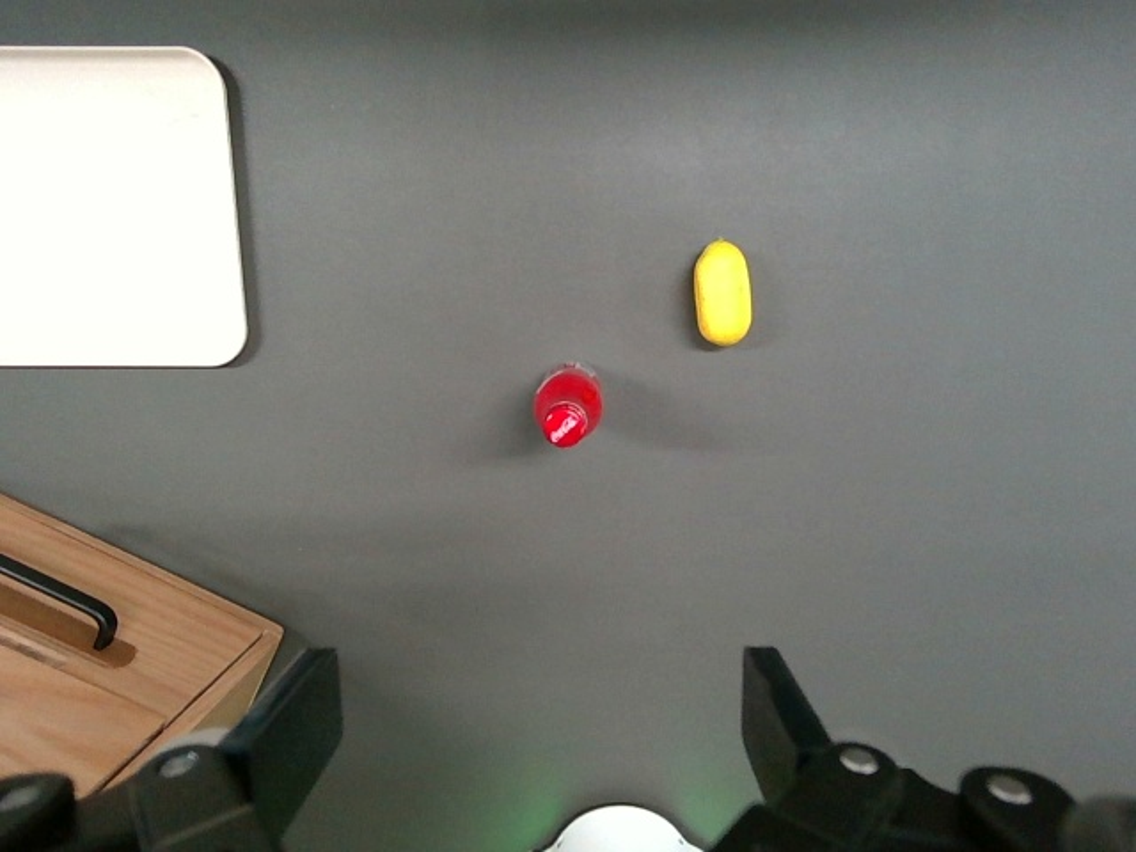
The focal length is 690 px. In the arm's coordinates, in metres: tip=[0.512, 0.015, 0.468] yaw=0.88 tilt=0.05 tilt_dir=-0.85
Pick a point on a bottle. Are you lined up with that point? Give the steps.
Bottle: pixel (570, 398)
Going straight down, the gripper lands at: (567, 420)
Error right in the image ≈ 0.001 m
Error up in the image ≈ 0.011 m
Image right, in the arm's axes = (cos(yaw), sin(yaw)) = (cos(0.88), sin(0.88)) = (0.637, 0.771)
Image up, in the arm's axes = (-sin(yaw), cos(yaw)) = (-0.771, 0.637)
Move = error right × image right + error up × image up = 0.001 × (0.637, 0.771) + 0.011 × (-0.771, 0.637) = (-0.008, 0.008) m
Target = tip + move = (0.512, 0.015) + (-0.008, 0.008) = (0.504, 0.023) m
Length of the move = √((-0.008)² + 0.008²) = 0.011 m
Lined up (within 0.02 m)? 0.011 < 0.02, so yes
